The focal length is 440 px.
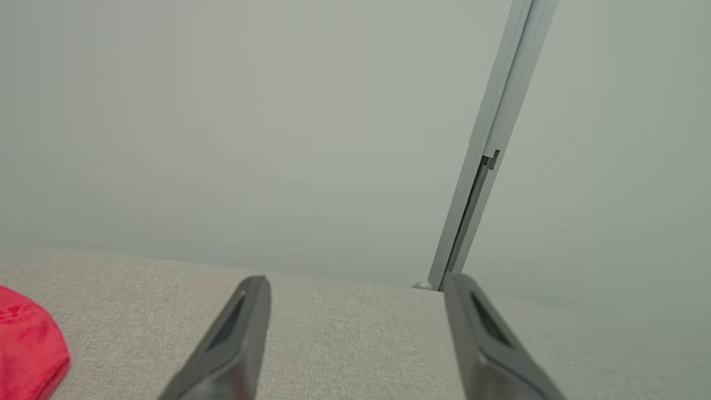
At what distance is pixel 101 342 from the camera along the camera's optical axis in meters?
0.31

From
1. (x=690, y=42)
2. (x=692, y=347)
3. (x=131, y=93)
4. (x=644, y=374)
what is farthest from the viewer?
(x=690, y=42)

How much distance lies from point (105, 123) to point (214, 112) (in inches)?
6.23

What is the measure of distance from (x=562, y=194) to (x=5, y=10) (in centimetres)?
88.9

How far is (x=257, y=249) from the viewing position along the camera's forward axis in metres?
0.75

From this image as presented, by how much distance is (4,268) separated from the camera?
1.313 feet

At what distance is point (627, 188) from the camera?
79.5cm

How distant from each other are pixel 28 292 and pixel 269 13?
18.25 inches

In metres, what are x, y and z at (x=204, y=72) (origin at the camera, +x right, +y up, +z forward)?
(-0.216, 0.180, 0.658)

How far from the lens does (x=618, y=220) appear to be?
81.4 cm

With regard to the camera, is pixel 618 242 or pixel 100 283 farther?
pixel 618 242

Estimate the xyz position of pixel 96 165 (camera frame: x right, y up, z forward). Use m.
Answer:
(-0.392, 0.050, 0.680)

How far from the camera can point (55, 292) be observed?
364 mm

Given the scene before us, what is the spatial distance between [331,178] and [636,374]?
49.7 centimetres

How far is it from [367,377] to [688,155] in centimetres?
78.5

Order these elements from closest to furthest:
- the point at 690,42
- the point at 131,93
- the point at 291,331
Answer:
the point at 291,331, the point at 131,93, the point at 690,42

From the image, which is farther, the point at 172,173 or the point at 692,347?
the point at 172,173

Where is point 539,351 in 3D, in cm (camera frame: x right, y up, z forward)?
(17.6, -14.4, 40.0)

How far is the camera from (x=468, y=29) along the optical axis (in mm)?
680

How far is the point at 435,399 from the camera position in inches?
12.10

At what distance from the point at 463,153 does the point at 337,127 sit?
213 mm

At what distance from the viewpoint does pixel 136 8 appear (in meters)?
0.62

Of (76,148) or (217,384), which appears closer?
(217,384)
